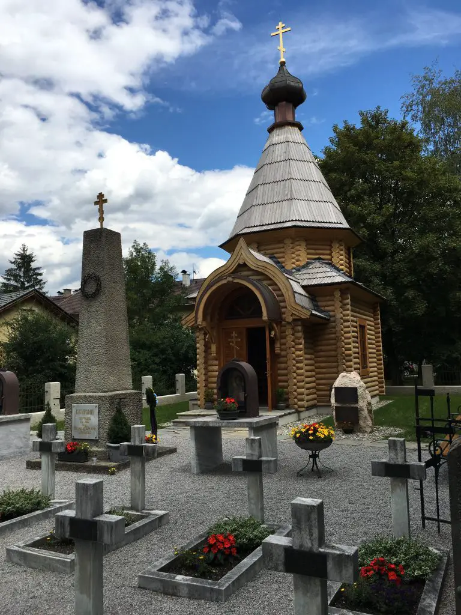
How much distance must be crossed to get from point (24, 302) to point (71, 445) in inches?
631

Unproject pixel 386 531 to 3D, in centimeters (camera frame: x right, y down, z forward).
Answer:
(170, 243, 540)

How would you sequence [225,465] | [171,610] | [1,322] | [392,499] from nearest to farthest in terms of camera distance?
[171,610] → [392,499] → [225,465] → [1,322]

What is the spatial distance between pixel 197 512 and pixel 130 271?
28331mm

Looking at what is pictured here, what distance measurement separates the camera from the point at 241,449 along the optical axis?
35.9ft

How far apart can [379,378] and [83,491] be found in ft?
63.3

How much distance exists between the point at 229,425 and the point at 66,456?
3273mm

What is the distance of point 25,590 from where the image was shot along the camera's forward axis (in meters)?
4.28

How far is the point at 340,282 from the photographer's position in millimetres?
16203

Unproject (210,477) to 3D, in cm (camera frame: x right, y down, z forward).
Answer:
(-33, 289, 841)

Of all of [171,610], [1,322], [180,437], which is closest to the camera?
[171,610]

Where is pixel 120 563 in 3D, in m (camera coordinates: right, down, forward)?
(-1.05, 2.46, 4.77)

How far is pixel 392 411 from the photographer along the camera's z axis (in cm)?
1586

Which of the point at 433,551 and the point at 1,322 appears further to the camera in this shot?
the point at 1,322

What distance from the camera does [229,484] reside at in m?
7.83

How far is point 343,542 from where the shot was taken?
5.11m

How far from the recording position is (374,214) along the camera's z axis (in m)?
23.6

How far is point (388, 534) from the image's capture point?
17.2ft

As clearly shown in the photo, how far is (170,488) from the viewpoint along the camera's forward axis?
770 cm

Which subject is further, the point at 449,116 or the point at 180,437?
the point at 449,116

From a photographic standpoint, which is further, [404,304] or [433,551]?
[404,304]

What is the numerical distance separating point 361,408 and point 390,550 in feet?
27.2

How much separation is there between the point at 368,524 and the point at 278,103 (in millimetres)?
19769
